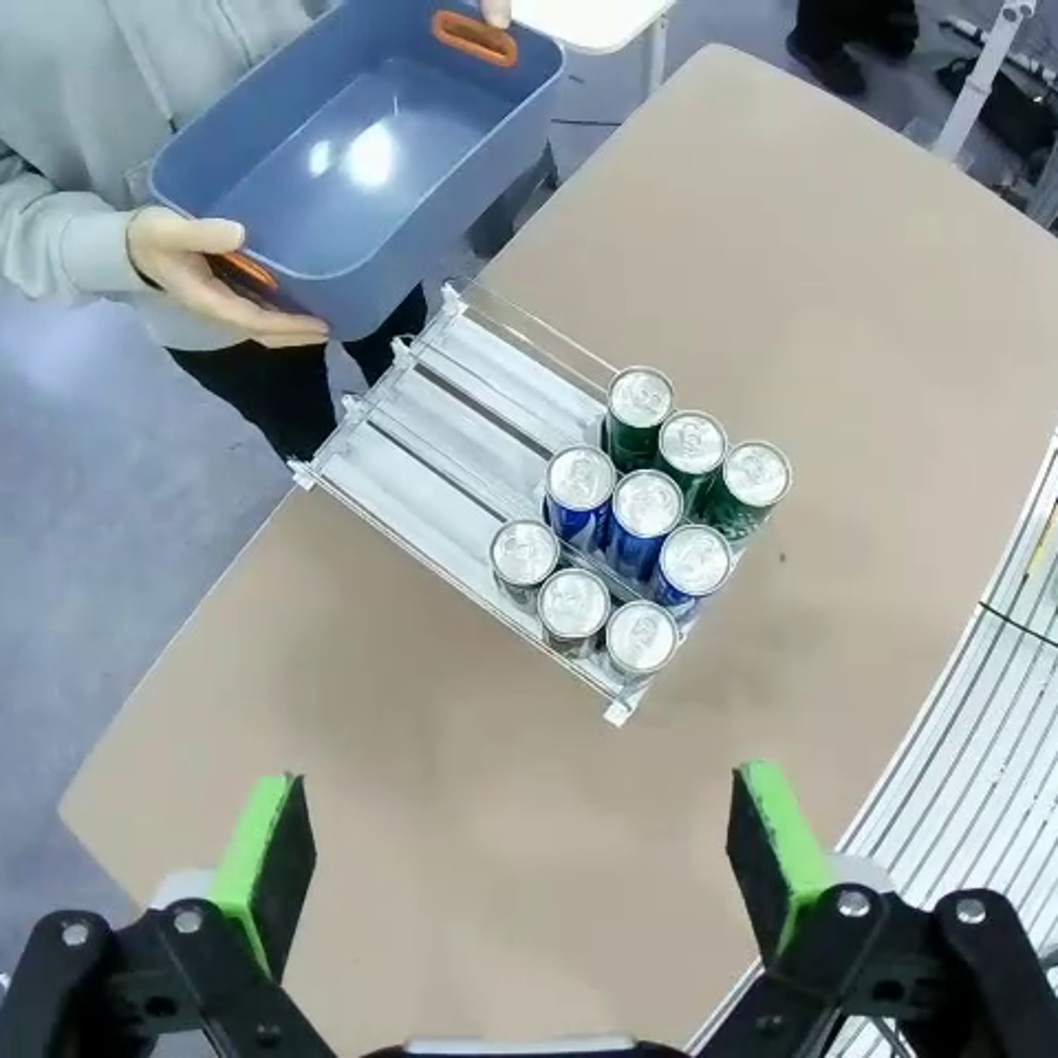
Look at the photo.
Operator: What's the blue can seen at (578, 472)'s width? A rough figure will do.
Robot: ~48 mm.
